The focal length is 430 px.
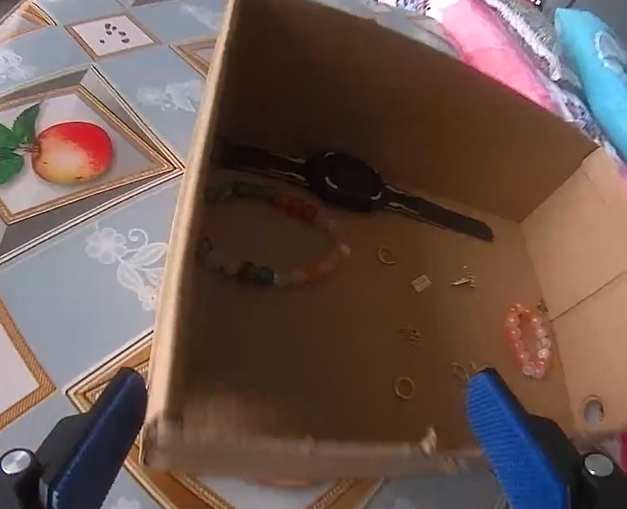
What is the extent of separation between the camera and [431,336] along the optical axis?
0.26 m

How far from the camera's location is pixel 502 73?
0.58 m

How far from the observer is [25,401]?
155mm

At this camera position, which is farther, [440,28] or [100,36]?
[440,28]

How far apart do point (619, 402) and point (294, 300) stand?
0.24 m

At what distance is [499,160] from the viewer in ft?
1.01

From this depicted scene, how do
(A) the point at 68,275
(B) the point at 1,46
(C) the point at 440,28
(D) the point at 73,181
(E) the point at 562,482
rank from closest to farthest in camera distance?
(E) the point at 562,482, (A) the point at 68,275, (D) the point at 73,181, (B) the point at 1,46, (C) the point at 440,28

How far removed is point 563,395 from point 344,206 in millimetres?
224

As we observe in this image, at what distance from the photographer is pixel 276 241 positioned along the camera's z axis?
25.5 centimetres

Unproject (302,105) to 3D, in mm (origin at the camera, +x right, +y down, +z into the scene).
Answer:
(-7, -99, 271)

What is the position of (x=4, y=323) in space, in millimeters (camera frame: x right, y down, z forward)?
(-152, 33, 168)

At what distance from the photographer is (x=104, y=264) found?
0.21 meters

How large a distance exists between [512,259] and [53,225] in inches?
13.42

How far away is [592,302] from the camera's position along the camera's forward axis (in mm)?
277

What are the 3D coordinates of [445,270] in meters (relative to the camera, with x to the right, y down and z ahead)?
(0.095, 0.011, 0.297)

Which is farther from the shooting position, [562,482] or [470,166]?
[470,166]

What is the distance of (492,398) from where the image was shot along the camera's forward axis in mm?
96

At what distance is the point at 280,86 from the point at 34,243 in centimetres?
17.6

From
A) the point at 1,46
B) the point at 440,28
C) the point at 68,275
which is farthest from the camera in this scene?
the point at 440,28

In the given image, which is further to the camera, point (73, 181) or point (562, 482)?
point (73, 181)

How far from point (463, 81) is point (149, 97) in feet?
0.74

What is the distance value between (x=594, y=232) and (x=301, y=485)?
28.3 cm

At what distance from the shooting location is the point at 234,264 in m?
0.23
